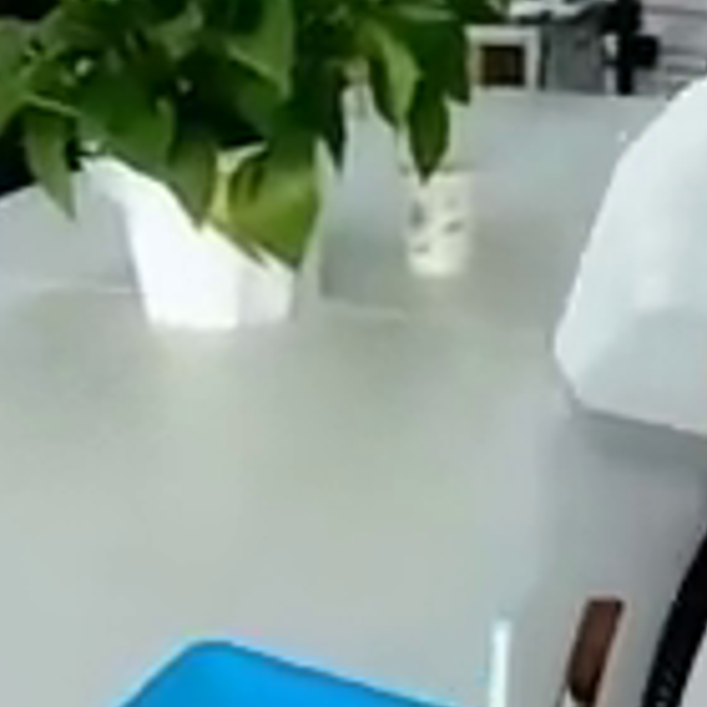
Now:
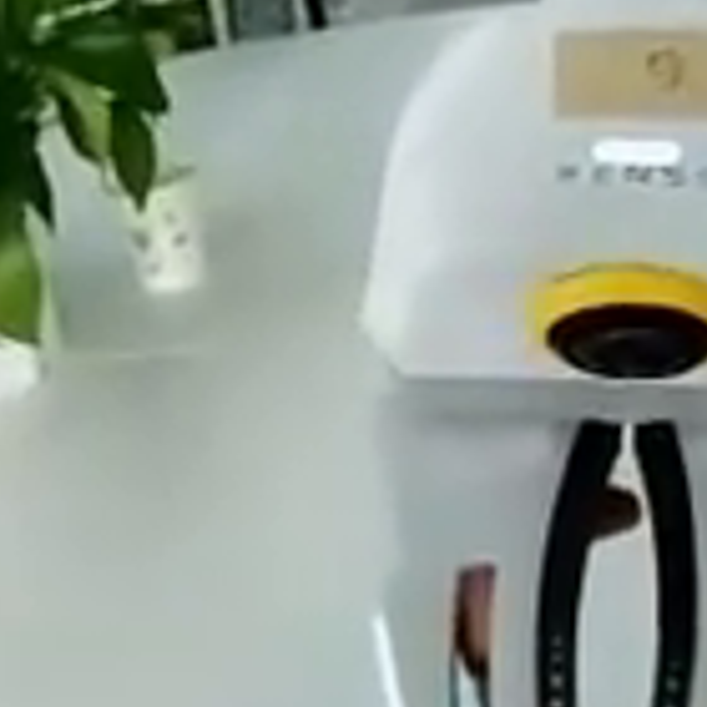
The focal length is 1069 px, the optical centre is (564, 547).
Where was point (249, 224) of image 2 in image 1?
[514, 234]
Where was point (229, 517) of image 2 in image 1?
[432, 465]
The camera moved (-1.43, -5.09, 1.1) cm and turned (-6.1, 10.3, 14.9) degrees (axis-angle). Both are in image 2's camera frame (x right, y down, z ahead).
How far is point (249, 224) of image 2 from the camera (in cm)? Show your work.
Same point in image 1: (514, 234)
Lens distortion: too large to triangulate
Depth by eye ≈ 82.1 cm
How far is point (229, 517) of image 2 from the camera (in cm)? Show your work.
Same point in image 1: (432, 465)
Lens distortion: too large to triangulate
Depth by eye ≈ 49.5 cm
